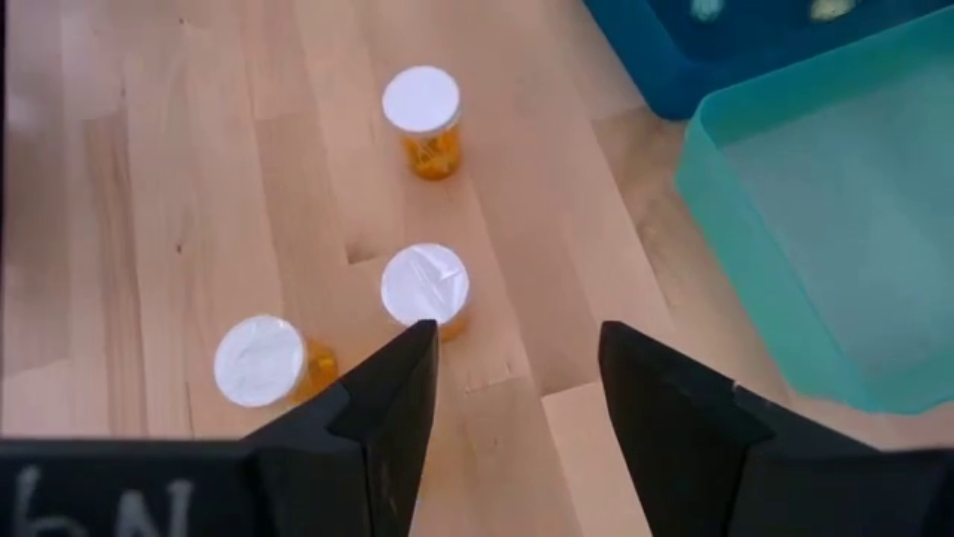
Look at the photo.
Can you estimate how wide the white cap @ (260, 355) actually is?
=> 44 mm
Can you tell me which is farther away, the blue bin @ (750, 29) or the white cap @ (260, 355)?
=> the blue bin
